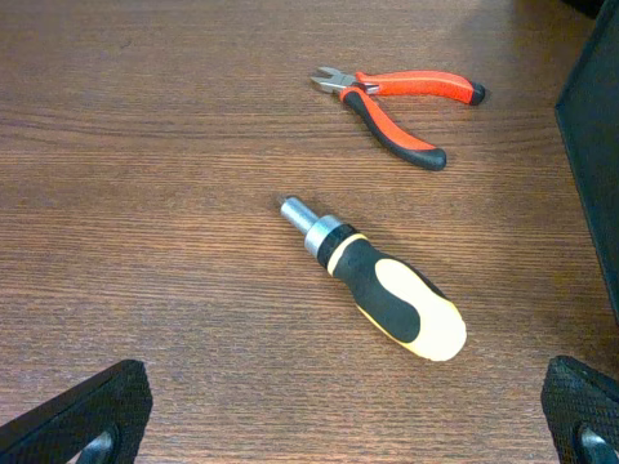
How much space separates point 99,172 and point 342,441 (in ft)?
0.69

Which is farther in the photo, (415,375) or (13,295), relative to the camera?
(13,295)

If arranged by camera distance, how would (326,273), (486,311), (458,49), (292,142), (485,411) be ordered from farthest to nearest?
(458,49)
(292,142)
(326,273)
(486,311)
(485,411)

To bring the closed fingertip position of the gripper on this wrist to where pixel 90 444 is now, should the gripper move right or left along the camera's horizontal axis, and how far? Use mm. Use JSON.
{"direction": "left", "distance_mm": 49}

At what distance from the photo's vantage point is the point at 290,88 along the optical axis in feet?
0.94

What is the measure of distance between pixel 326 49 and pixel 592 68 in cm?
17.4

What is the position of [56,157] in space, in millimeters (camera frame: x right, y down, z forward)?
(-158, -46, 277)

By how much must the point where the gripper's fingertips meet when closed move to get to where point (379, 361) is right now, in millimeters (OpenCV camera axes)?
(24, 25, 94)

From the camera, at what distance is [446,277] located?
8.07 inches

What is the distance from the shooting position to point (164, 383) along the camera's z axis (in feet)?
0.64

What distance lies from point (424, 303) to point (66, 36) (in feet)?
1.13

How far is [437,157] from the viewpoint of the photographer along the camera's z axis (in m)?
0.23

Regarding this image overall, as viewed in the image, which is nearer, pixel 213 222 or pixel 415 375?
pixel 415 375

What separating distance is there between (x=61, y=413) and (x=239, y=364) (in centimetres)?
12.8

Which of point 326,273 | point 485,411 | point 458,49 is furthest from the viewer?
point 458,49

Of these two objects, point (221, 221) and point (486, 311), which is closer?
point (486, 311)

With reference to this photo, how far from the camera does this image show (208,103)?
28.8 cm

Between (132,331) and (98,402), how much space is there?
0.14 metres

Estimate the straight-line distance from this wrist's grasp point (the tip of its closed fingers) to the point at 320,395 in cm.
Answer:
9.8

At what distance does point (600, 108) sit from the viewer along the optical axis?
20.1 cm

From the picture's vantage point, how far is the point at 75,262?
9.26 inches

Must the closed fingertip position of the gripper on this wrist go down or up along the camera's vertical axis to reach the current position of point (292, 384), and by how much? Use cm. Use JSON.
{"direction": "down", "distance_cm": 3.4}

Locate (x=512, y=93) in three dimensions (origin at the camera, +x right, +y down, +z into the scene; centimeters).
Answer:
(13.4, -9.1, 26.3)

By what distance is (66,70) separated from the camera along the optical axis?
1.057 feet

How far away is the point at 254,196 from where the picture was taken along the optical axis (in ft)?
0.80

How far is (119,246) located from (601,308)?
0.25 metres

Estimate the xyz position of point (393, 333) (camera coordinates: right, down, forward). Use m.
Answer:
(0.035, 0.042, 0.172)
